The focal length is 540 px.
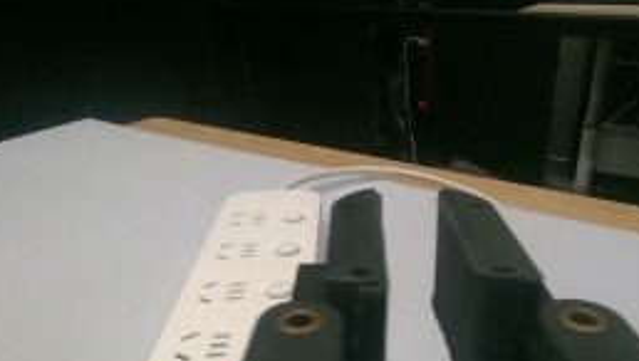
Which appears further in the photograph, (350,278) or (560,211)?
(560,211)

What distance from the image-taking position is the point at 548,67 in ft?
5.88

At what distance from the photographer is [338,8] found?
1279 mm

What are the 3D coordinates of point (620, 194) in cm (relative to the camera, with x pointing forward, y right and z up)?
(165.0, 95.5, -4.3)

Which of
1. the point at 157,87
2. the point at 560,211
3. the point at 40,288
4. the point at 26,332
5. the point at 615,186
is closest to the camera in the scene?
the point at 26,332

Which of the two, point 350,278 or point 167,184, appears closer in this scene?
point 350,278

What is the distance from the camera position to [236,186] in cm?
48.9

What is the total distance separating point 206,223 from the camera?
1.375 ft

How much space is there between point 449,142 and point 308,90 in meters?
0.78

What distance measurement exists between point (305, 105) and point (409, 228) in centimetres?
136.7

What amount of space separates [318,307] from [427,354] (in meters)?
0.21

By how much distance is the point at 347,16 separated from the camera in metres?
1.27

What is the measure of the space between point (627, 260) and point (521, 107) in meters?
1.68

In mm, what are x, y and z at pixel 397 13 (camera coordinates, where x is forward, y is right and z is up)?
(1180, 172, 364)

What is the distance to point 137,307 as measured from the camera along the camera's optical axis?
1.038 feet

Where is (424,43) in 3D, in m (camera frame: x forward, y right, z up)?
(2.139, 0.421, 0.545)

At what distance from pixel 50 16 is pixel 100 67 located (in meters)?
0.15

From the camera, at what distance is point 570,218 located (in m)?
0.40

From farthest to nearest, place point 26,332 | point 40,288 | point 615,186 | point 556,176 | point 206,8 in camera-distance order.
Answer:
point 556,176
point 615,186
point 206,8
point 40,288
point 26,332

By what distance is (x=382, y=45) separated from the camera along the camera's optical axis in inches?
74.99

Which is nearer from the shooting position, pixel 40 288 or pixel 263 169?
pixel 40 288

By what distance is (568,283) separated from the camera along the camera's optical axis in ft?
1.04

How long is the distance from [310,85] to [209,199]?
128.9 cm
